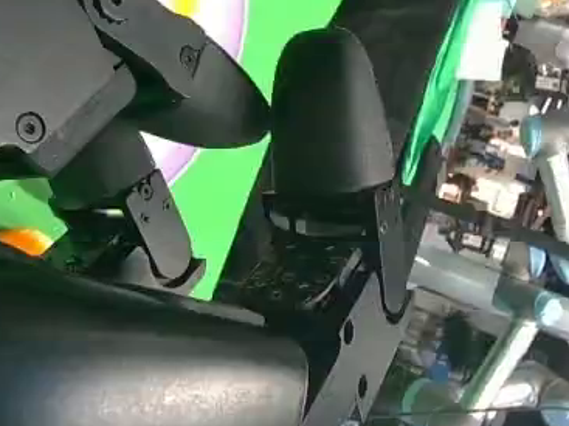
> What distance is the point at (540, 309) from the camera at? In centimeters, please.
129.4 cm
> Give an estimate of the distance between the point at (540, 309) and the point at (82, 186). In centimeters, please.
132.4 cm
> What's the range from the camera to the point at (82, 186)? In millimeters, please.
132 mm
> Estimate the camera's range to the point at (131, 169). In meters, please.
0.136 m
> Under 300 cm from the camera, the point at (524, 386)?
yes
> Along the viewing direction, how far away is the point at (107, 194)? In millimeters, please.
134 mm
